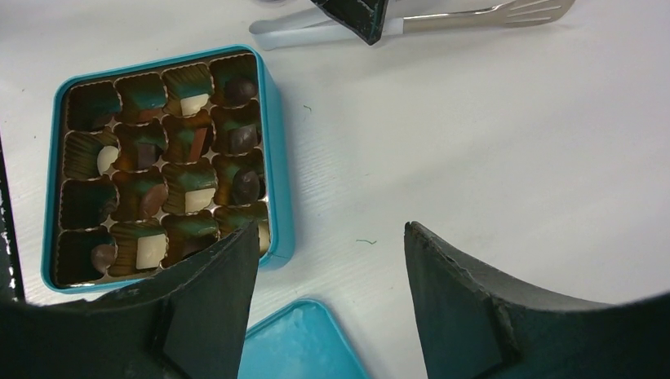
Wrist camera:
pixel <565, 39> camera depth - 32 centimetres
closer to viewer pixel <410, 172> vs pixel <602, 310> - pixel <602, 310>
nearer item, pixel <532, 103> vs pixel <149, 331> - pixel <149, 331>
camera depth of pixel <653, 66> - 31 centimetres
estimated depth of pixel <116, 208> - 28 centimetres
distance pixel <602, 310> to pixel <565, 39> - 37 centimetres
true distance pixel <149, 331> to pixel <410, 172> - 27 centimetres
